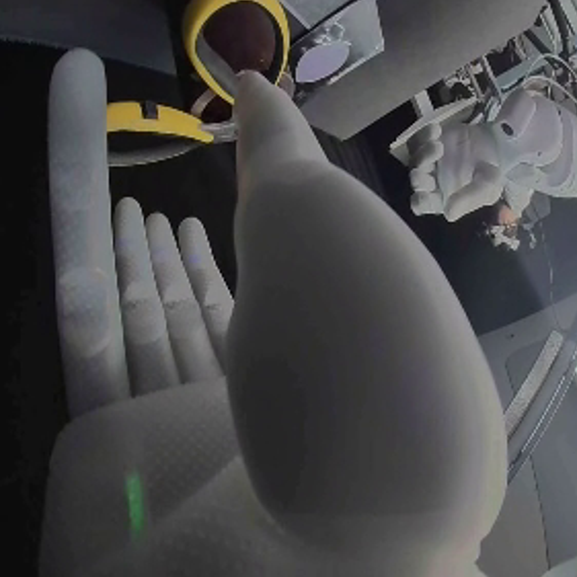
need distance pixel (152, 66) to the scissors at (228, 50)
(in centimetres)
14.4
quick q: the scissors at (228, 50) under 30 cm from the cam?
yes
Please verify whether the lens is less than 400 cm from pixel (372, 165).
yes
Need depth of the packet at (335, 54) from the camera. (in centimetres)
31.9
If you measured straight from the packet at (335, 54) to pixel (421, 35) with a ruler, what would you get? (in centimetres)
18.4
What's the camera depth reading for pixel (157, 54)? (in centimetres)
20.6
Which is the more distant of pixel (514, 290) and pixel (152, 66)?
pixel (514, 290)
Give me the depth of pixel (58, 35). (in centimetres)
12.9
